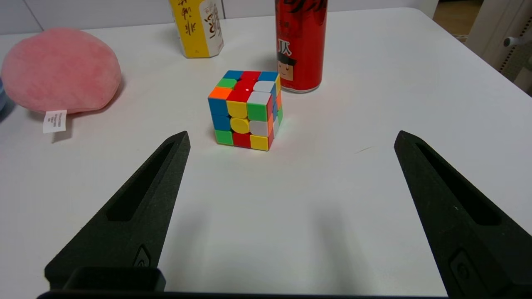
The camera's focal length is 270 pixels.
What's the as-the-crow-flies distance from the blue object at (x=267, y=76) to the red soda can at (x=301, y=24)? 76mm.
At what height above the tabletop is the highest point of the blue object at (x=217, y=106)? 54mm.
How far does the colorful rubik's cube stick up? 58mm.
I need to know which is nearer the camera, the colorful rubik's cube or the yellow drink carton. The colorful rubik's cube.
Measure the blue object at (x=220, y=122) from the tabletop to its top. 37mm.
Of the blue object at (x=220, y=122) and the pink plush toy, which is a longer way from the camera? The pink plush toy.
